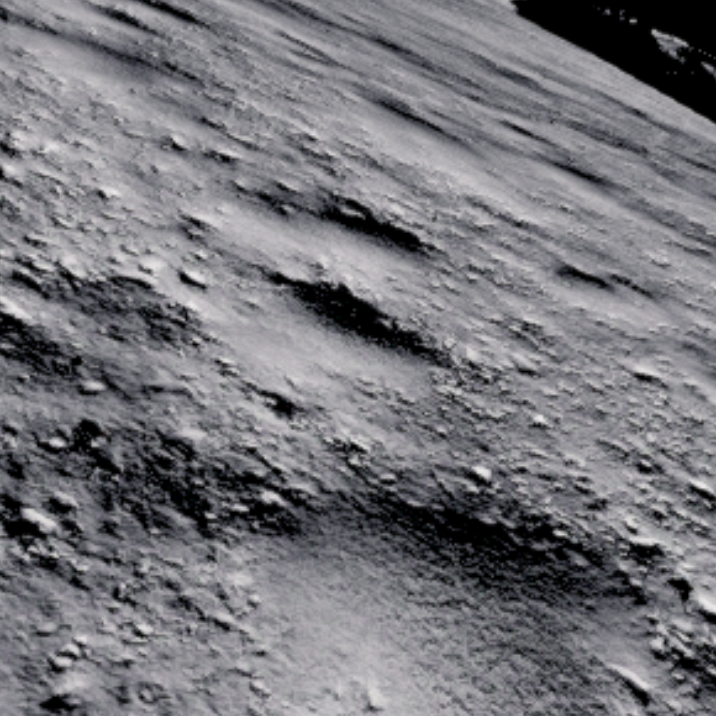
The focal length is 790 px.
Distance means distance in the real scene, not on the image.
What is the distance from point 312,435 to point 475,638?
2.35 feet

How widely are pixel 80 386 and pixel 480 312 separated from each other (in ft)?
6.18

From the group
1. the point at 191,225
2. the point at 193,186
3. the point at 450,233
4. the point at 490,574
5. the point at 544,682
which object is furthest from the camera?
the point at 450,233

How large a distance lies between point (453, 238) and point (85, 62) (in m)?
2.34

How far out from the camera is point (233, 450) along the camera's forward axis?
6.75 feet

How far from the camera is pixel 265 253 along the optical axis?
10.4 feet

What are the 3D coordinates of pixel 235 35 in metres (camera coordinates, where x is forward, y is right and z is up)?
(6.90, -1.07, 2.86)

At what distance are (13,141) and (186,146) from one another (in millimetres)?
898

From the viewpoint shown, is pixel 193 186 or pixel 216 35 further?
pixel 216 35

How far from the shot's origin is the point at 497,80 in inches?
432

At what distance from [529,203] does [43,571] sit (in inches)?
182

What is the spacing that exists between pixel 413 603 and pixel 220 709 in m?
0.53

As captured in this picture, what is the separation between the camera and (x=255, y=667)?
1539 mm

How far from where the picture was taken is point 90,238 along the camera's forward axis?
2.76 metres

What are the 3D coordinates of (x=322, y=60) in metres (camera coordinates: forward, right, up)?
(7.42, -0.33, 2.85)

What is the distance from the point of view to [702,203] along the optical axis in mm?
8130

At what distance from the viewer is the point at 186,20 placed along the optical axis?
262 inches

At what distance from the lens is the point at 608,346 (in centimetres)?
365

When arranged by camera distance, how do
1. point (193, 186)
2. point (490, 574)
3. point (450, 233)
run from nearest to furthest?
point (490, 574) → point (193, 186) → point (450, 233)

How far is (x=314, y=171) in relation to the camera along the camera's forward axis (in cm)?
434

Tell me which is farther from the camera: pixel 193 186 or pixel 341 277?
pixel 193 186

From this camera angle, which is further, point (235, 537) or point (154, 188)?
point (154, 188)

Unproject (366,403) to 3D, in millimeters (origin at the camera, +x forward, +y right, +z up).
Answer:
(2476, 32, -135)
